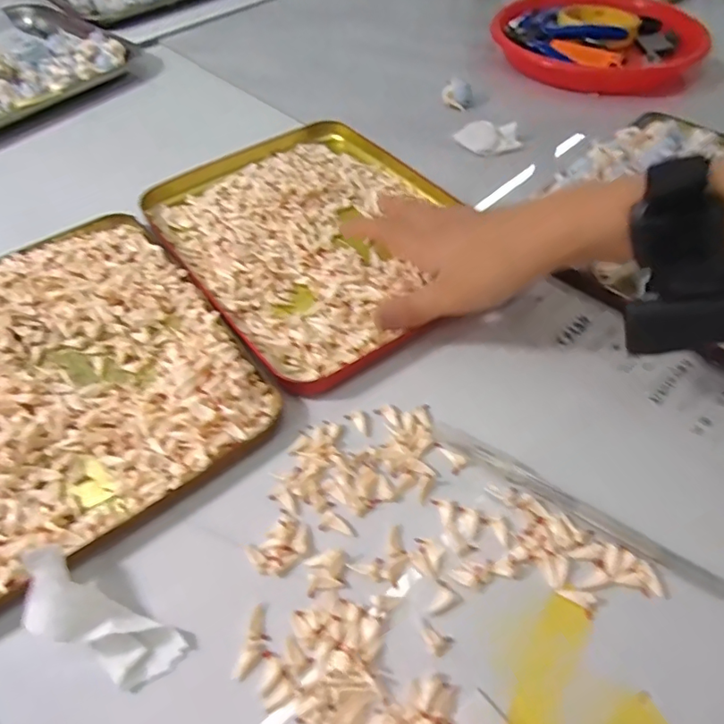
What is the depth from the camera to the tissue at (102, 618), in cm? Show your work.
Edges: (22, 556), (175, 662)
Actual size across the view ≈ 8.1 cm
Size in the image = √((175 − 22)² + (662 − 556)²) = 186 px
Focal length ≈ 510 px
Depth = focal length × actual size ÷ size in the image = 510 × 8.1 ÷ 186 = 22.2 cm
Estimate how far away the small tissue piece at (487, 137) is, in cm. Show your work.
Edges: (452, 137), (517, 131)
Actual size across the view ≈ 5.8 cm
Size in the image = √((517 − 452)² + (137 − 131)²) = 65 px
Depth = focal length × actual size ÷ size in the image = 510 × 5.8 ÷ 65 = 45.5 cm
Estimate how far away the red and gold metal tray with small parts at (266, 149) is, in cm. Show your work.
Edges: (237, 150), (401, 348)
Actual size across the view ≈ 19.9 cm
Size in the image = √((401 − 237)² + (348 − 150)²) = 257 px
Depth = focal length × actual size ÷ size in the image = 510 × 19.9 ÷ 257 = 39.5 cm
